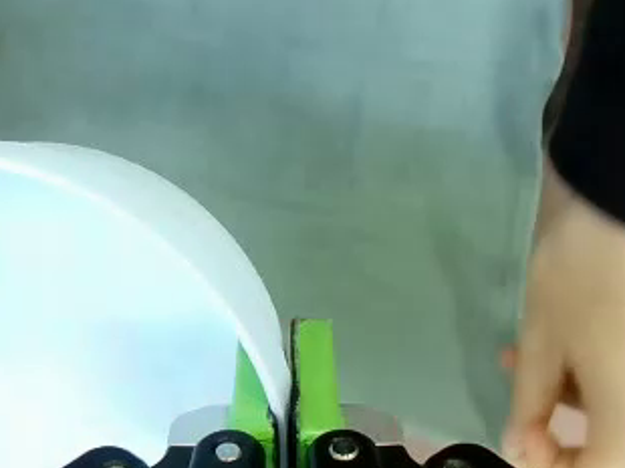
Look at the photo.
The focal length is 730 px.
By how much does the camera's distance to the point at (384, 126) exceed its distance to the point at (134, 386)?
9.1 inches.

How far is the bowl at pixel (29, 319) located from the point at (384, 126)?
10.6 inches.

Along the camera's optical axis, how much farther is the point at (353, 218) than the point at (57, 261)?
10.2 inches.

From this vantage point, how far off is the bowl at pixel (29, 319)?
6.2 inches.

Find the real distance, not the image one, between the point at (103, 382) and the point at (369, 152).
10.2 inches.

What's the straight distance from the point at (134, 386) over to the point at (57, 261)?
1.4 inches.

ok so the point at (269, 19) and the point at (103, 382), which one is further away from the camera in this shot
The point at (269, 19).

